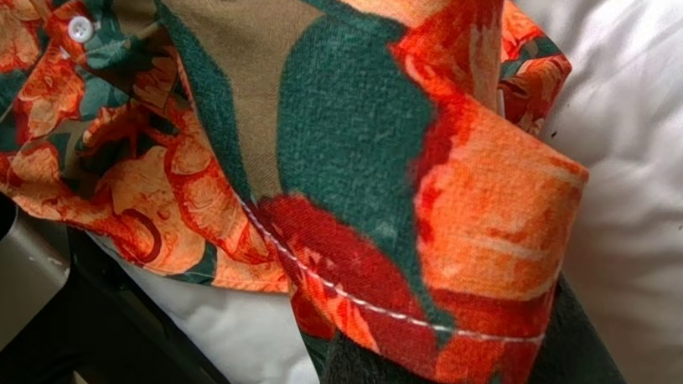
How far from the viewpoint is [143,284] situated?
0.394 m

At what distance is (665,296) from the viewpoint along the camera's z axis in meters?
0.274

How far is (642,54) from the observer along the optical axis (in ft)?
0.793

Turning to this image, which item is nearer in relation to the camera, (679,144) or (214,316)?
(679,144)

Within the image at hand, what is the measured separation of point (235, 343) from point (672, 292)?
0.893 ft

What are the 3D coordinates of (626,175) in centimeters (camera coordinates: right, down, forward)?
(14.6, -0.8, 26.3)

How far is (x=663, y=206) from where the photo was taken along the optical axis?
0.261 m

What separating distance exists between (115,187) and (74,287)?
3.20 inches

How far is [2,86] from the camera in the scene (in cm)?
36.0

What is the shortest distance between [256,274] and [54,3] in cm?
17.8

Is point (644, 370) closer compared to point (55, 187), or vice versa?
point (644, 370)

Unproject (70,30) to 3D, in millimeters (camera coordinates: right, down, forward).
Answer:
(-132, -80, 272)

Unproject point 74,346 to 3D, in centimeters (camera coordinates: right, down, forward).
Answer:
(-18.5, 10.7, 39.7)

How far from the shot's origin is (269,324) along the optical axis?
0.360 meters

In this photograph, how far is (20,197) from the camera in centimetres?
37.9

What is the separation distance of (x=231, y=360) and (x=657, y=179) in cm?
29.4

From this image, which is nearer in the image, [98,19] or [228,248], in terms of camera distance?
[98,19]

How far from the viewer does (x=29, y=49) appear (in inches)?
13.42

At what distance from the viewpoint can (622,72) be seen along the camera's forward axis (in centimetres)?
24.7

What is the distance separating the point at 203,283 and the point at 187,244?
0.092 ft

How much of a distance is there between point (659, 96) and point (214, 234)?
26.5 centimetres
